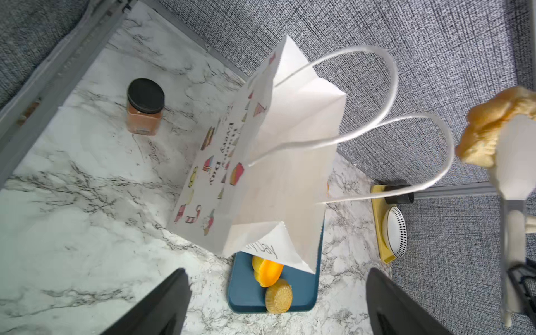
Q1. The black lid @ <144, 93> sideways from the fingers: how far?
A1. left 0.174 meters

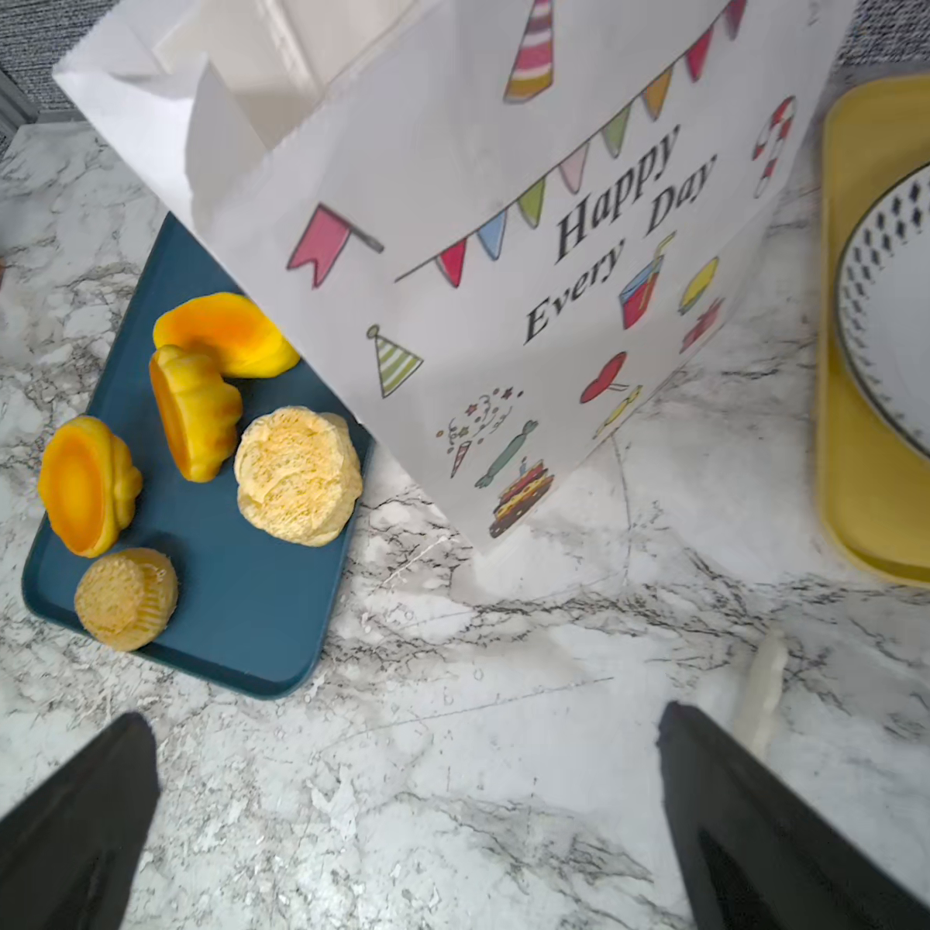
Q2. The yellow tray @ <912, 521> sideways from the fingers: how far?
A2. right 0.263 meters

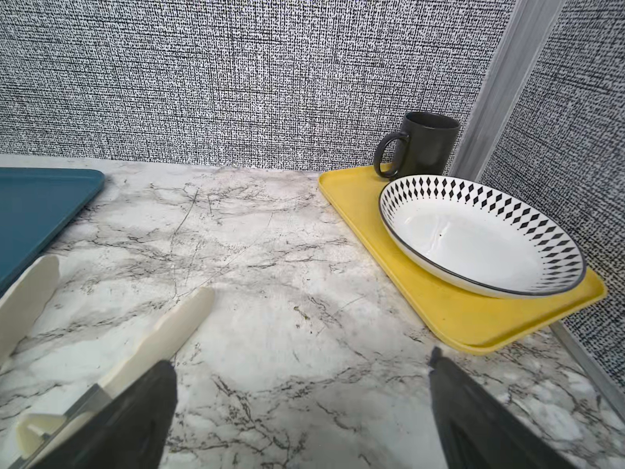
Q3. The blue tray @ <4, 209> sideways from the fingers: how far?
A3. left 0.361 meters

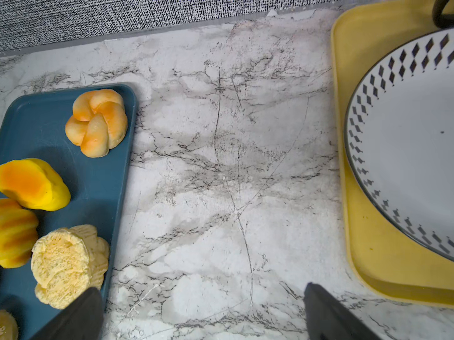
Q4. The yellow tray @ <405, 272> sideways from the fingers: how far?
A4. right 0.186 meters

